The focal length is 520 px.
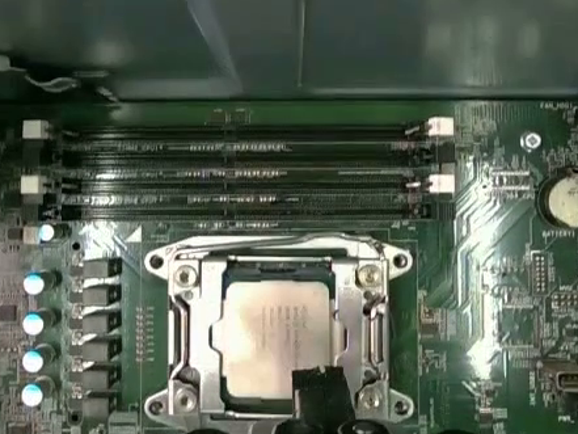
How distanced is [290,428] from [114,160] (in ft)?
0.423

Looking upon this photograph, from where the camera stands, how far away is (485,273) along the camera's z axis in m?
0.202

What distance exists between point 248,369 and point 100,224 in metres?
0.079

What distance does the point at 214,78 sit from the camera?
0.180 metres

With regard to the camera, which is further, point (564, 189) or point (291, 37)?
point (564, 189)

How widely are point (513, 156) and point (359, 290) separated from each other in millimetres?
80

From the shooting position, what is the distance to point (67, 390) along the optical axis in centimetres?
20.3

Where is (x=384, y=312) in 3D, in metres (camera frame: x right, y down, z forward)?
(0.036, 0.036, 0.197)

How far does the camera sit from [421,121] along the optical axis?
0.195m

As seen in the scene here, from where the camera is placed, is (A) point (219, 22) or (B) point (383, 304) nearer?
(A) point (219, 22)

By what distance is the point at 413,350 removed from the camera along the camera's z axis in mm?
203

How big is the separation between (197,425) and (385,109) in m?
0.141

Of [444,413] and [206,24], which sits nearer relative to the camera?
[206,24]

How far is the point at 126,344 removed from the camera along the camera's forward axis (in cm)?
20.3

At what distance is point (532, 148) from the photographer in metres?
0.201

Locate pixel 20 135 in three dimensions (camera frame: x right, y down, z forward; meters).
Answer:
(-0.106, -0.032, 0.203)

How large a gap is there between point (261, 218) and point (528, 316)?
0.362 feet

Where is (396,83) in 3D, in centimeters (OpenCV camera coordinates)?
(3.9, -4.9, 18.7)

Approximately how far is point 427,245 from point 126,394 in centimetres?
12.9

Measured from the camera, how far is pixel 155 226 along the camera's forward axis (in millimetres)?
203

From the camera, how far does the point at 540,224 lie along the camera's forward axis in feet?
0.664
